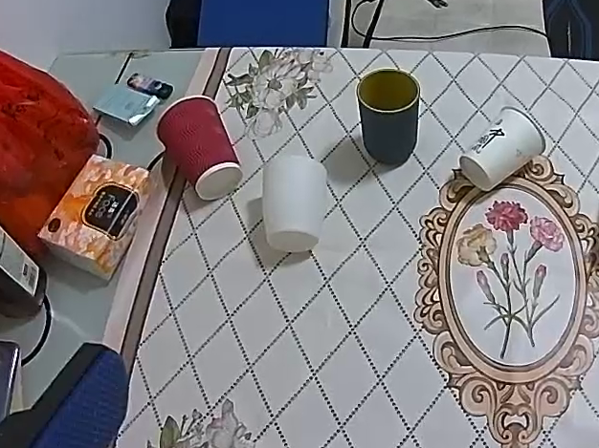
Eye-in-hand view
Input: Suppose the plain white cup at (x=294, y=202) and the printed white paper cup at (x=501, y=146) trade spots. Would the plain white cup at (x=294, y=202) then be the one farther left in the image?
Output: no
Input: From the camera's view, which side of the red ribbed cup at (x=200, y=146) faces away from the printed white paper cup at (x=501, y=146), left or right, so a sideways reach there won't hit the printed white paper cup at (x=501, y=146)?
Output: left
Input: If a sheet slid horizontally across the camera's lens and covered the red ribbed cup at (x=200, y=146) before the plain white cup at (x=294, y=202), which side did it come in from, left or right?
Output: left
